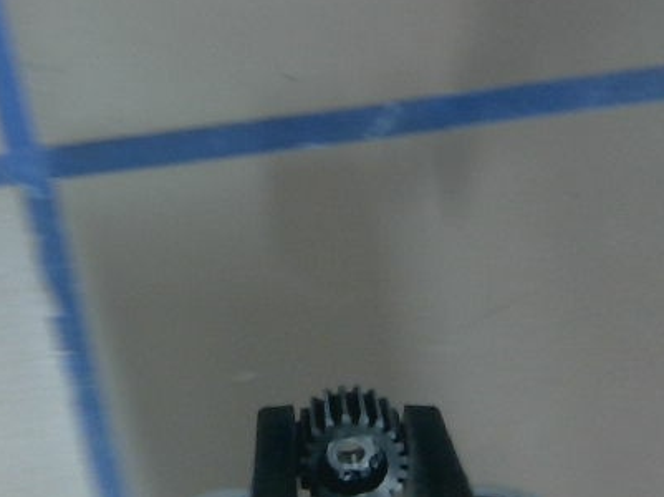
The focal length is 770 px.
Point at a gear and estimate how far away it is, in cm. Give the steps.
Location: (353, 464)
Opposite edges: (303, 448), (404, 448)
Apparent size = 404 - 303 = 101 px
Physical size ~ 1.9 cm
Distance from the camera = focal length * physical size / apparent size = 770 * 1.9 / 101 = 14.5 cm
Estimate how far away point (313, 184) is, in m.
0.226
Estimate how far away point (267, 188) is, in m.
0.226
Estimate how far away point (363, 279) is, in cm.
23.4
